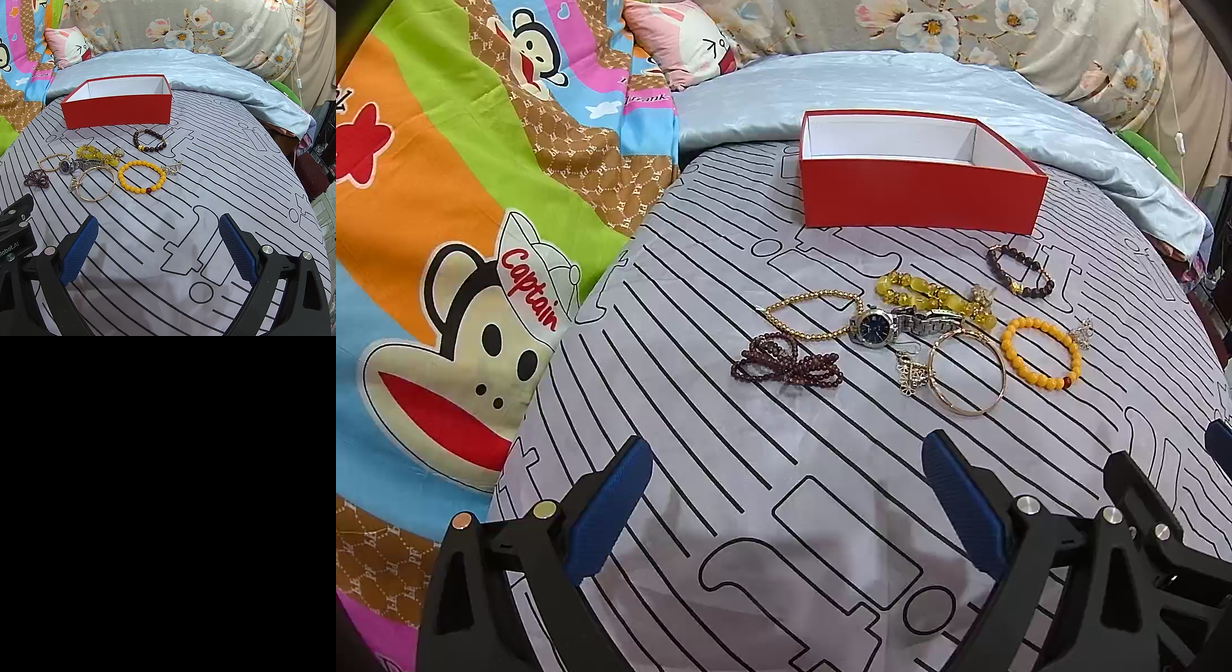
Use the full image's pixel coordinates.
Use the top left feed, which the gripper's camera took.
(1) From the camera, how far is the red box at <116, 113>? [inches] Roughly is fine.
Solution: 11 in
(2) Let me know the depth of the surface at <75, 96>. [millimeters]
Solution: 316 mm
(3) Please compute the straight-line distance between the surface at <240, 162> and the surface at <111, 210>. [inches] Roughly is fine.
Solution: 9 in
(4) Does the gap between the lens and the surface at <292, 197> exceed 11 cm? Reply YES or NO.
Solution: YES
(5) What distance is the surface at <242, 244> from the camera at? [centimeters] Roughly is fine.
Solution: 8 cm
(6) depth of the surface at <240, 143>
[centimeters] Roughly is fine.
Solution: 30 cm
